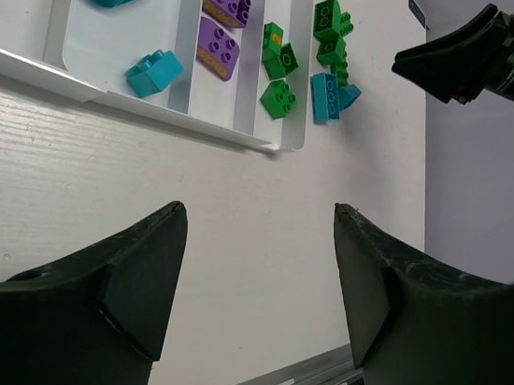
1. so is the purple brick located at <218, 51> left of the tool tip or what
Yes.
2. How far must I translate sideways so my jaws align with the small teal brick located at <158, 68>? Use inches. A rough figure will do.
Left 3 inches.
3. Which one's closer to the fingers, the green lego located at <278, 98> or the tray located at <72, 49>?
The tray.
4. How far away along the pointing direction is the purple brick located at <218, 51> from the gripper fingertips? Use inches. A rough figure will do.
Approx. 9 inches.
